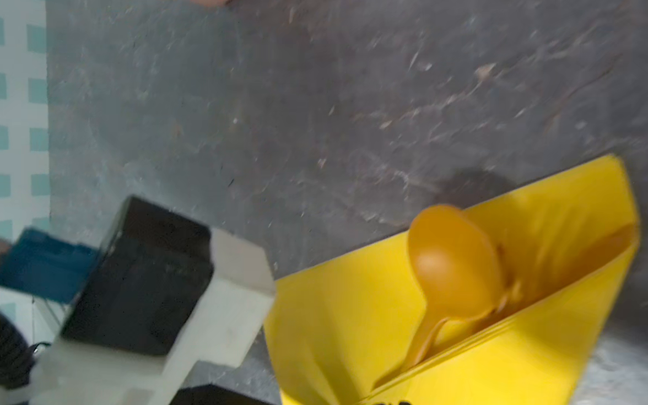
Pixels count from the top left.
From where this photo was taken, how far away is the orange spoon at (451, 264)?
12.2 centimetres
20 centimetres: is the spot at pixel (390, 183) farther than that from the camera? Yes or no?
no
Camera distance of the spot at pixel (435, 263)?
12.6 centimetres
Next, the distance between the orange spoon at (451, 264) and the spot at pixel (390, 183).
5.0 centimetres
From the camera's point of view, is the spot at pixel (201, 336) or the spot at pixel (408, 350) farther away?
the spot at pixel (408, 350)
Is the distance from the camera to the spot at pixel (106, 101) smaller than the distance from the camera to the spot at pixel (519, 222)? Yes or no?
no
How far back from the lens is the spot at pixel (513, 347)?
11.5 centimetres
Not the pixel distance, the real one: how far is the spot at pixel (106, 101) from the spot at pixel (201, 336)?
33.4 centimetres
